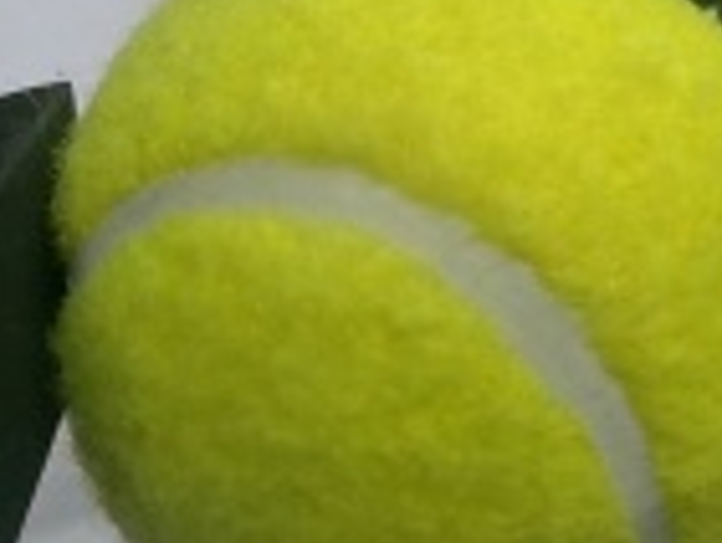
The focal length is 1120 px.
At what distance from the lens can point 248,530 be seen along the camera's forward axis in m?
0.087

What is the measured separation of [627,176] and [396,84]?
0.057 feet

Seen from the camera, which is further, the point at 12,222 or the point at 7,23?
the point at 7,23

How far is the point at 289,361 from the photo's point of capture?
0.265ft

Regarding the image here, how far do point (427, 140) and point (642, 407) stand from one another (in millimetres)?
24

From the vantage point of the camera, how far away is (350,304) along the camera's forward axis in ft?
0.255

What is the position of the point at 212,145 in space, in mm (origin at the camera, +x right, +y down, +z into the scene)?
(-11, -10, 84)

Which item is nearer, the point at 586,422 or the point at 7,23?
the point at 586,422

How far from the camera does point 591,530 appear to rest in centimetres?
8.1

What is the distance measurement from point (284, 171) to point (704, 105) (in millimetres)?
31

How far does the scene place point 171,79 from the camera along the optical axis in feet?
0.289

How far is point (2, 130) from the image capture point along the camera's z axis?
9.8cm

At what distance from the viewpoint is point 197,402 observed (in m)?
0.085

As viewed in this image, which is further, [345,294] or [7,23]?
[7,23]

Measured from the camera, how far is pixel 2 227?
0.293 ft

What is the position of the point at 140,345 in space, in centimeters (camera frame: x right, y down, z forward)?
(-1.7, 0.6, 8.7)

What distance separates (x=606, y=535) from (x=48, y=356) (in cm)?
5.0

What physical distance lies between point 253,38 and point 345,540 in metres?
0.039

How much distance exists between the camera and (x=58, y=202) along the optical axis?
98mm

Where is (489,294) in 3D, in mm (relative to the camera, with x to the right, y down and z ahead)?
(9, 2, 76)
